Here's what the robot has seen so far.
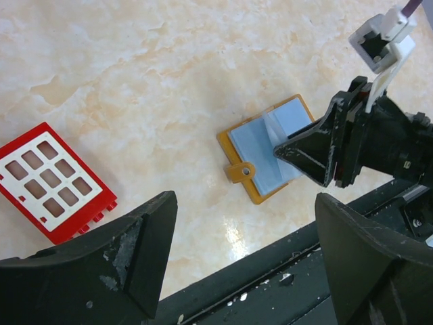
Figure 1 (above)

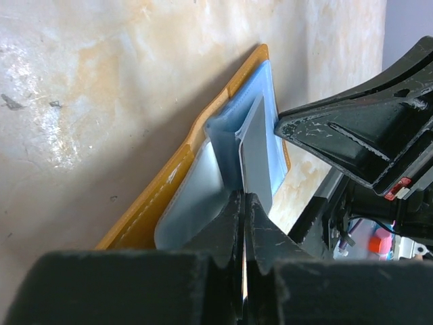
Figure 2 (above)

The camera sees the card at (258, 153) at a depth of six inches.
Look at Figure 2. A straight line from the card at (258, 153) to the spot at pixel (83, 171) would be four inches long.
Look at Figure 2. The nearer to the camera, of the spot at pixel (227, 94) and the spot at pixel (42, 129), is the spot at pixel (42, 129).
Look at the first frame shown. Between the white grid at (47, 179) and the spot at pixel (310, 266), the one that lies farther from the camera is the spot at pixel (310, 266).
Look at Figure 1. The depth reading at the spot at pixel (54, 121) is twelve inches.
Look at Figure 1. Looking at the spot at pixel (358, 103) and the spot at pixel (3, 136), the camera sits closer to the spot at pixel (358, 103).
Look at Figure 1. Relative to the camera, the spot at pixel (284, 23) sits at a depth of eighteen inches.
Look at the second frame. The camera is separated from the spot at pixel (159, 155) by five inches.
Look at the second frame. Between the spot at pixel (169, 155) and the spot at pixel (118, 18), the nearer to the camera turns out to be the spot at pixel (118, 18).
